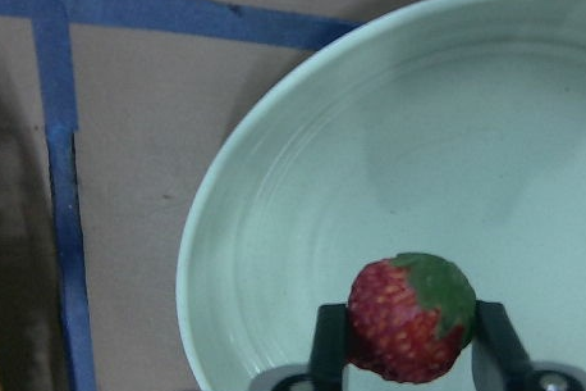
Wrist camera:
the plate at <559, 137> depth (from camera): 18.0 centimeters.
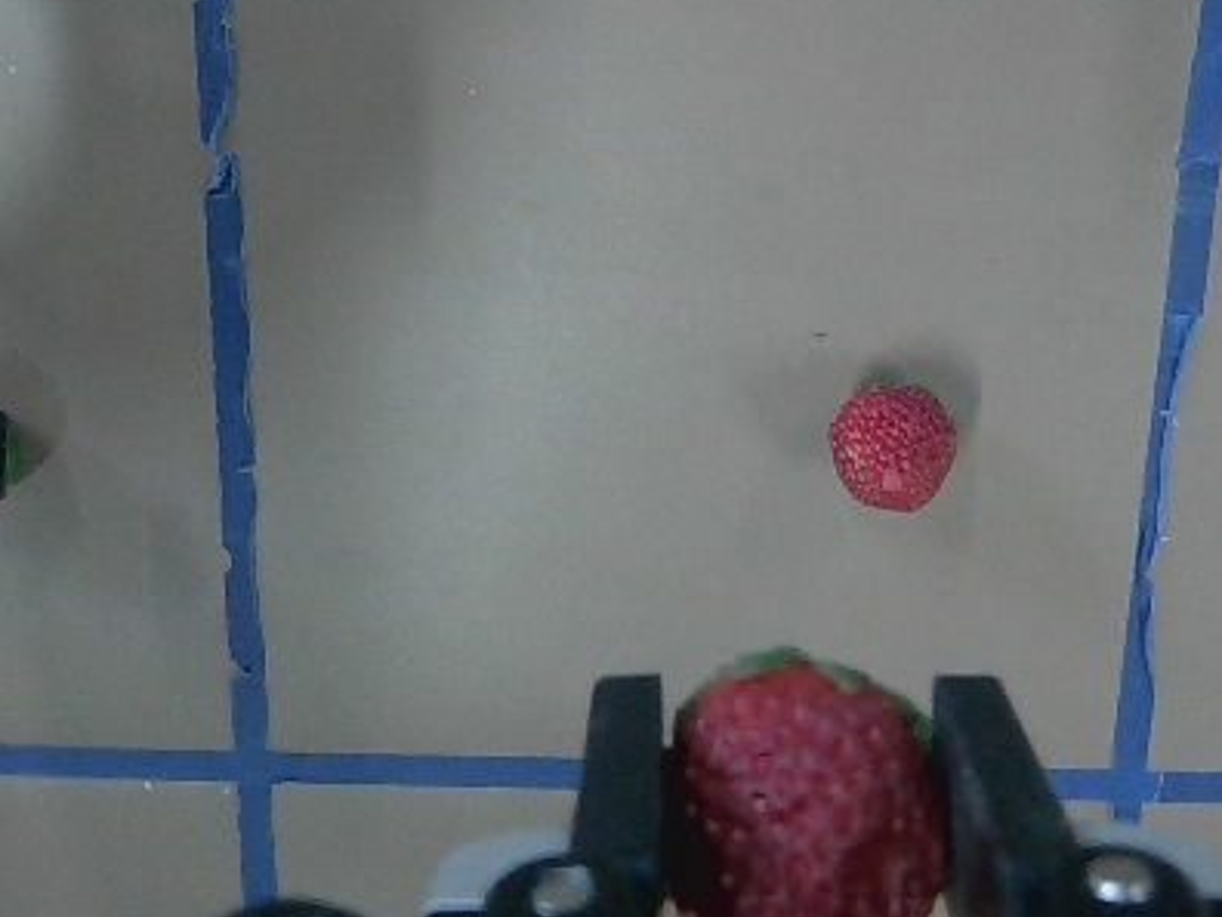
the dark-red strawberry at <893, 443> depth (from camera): 34.3 centimeters.
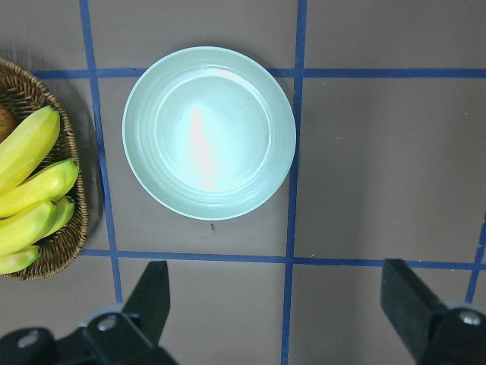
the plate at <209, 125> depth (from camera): 41.5 centimeters.
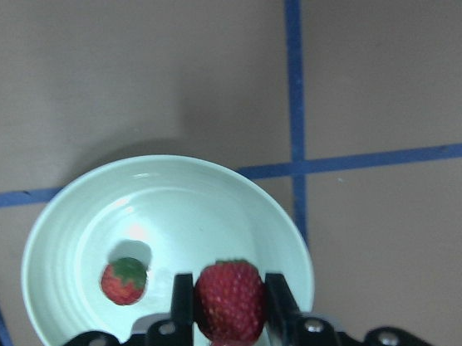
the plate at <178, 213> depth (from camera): 27.0 centimeters.
